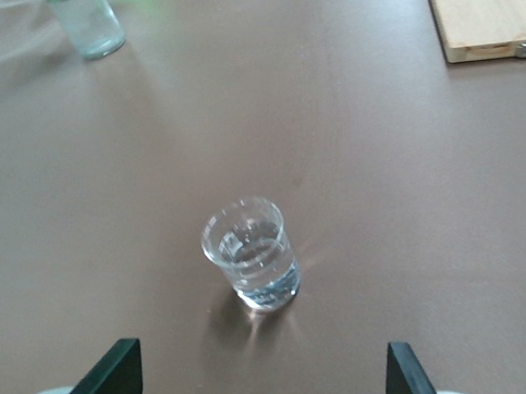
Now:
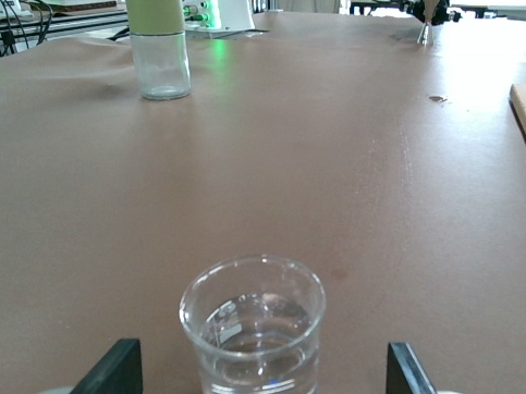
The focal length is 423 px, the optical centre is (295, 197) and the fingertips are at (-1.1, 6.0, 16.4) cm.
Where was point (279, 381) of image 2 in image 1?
[273, 266]
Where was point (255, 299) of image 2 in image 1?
[243, 225]
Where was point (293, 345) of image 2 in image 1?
[275, 244]
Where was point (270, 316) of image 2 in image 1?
[255, 232]
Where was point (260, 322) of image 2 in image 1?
[252, 237]
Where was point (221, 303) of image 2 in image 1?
[224, 234]
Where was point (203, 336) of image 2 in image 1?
[221, 258]
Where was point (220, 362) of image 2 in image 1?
[236, 270]
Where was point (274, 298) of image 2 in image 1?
[254, 221]
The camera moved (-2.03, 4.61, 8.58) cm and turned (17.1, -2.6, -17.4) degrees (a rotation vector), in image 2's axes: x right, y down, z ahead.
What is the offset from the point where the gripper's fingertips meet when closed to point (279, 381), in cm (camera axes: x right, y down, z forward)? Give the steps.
In image 1: (273, 266)
Lens distortion: small
Without the rotation = (273, 266) rotated by (-17.1, 2.6, 17.4) degrees = (249, 396)
Shift in x = 249 - 279 = -30 px
Pixels from centre = 249 - 295 = -46 px
Depth = (focal length * move right - pixels from centre * move ahead) / shift = (423 * (-2.03) - (-46) * 8.58) / (-30) = (-858.69 - (-394.68)) / (-30) = -464.01 / (-30) = 15.5 cm
Right of the camera = (x - centre x) * depth / focal length = (279 - 295) * 15.5 / 423 = -0.6 cm
Down from the camera = (y - centre y) * depth / focal length = (381 - 197) * 15.5 / 423 = 6.7 cm
Offset = (right, down, depth) - fingertips = (-0.6, 6.7, 15.5) - (-1.1, 6.0, 16.4) = (0.5, 0.7, -0.9) cm
If I closed now, would that point be between the fingertips? yes
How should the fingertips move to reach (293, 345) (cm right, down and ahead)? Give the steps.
In image 1: (275, 244)
Lens distortion: small
Without the rotation = (275, 244) rotated by (-17.1, 2.6, 17.4) degrees = (259, 372)
Shift in x = 259 - 293 = -34 px
Pixels from centre = 259 - 295 = -36 px
Depth = (focal length * move right - pixels from centre * move ahead) / shift = (423 * (-2.03) - (-36) * 8.58) / (-34) = (-858.69 - (-308.88)) / (-34) = -549.81 / (-34) = 16.2 cm
Right of the camera = (x - centre x) * depth / focal length = (293 - 295) * 16.2 / 423 = -0.1 cm
Down from the camera = (y - centre y) * depth / focal length = (345 - 197) * 16.2 / 423 = 5.7 cm
Offset = (right, down, depth) - fingertips = (-0.1, 5.7, 16.2) - (-1.1, 6.0, 16.4) = (1.0, -0.3, -0.2) cm
If I closed now, would that point be between the fingertips? yes
